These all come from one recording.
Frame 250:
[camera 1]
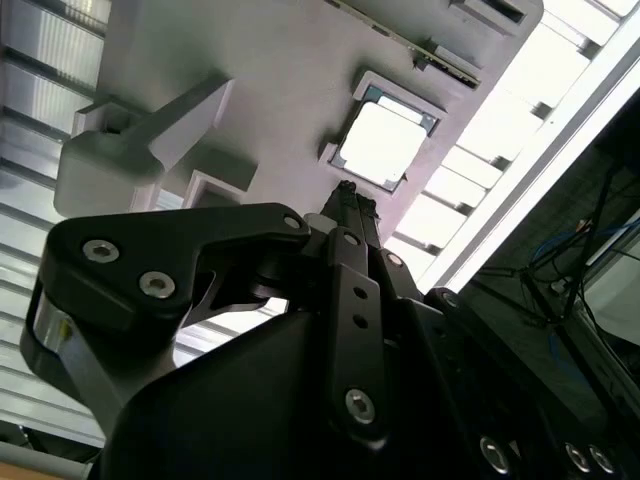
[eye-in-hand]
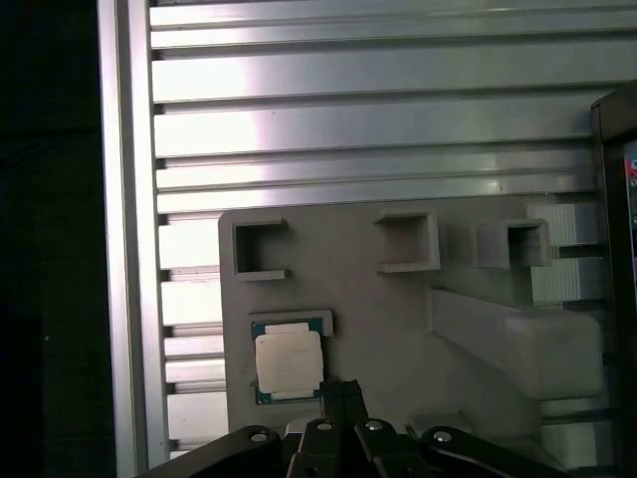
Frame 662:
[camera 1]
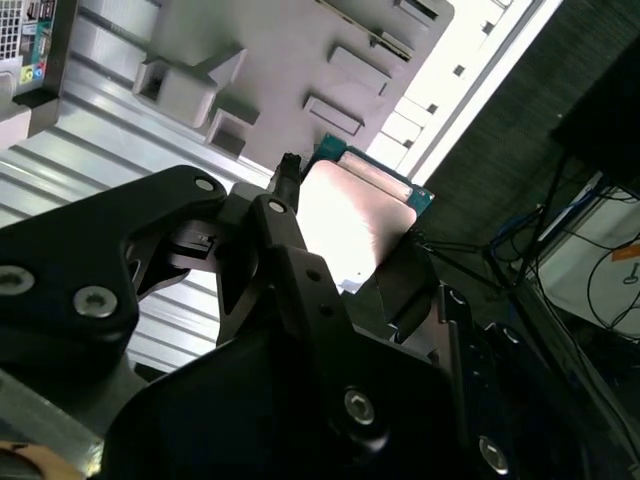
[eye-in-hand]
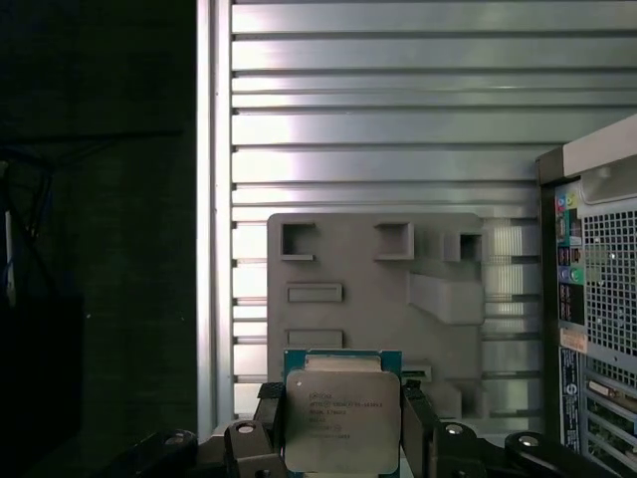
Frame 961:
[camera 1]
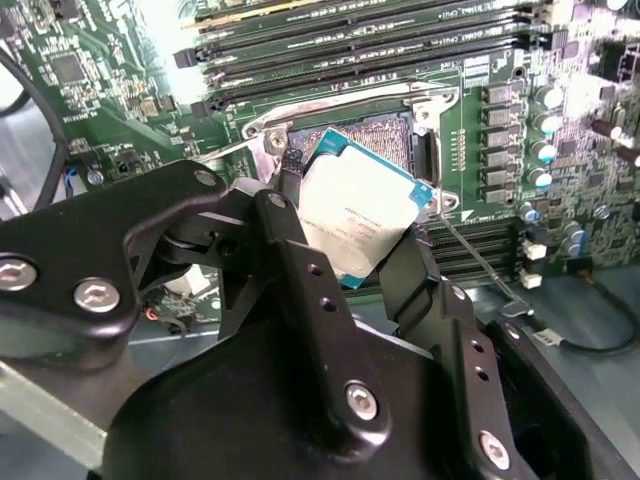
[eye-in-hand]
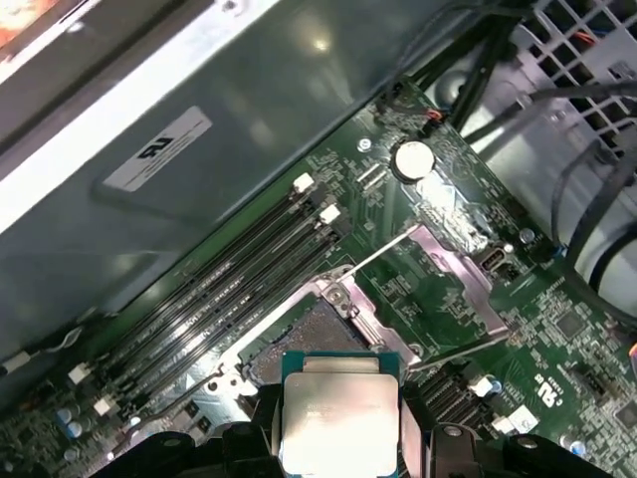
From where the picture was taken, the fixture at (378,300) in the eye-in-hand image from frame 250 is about twenty-eight centimetres away.
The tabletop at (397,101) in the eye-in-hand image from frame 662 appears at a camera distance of forty-one centimetres.
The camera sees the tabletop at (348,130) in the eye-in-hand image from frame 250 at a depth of twenty-nine centimetres.
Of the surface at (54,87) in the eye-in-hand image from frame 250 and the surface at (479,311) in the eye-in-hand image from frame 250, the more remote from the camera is the surface at (54,87) in the eye-in-hand image from frame 250.
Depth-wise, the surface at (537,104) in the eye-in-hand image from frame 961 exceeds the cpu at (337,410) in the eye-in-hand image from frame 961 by eight centimetres.
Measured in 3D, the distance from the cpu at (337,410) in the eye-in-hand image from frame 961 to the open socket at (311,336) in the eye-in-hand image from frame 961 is six centimetres.
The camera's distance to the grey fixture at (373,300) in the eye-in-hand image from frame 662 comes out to forty centimetres.
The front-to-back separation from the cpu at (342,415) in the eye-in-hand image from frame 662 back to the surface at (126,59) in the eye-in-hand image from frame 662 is one hundred ten centimetres.
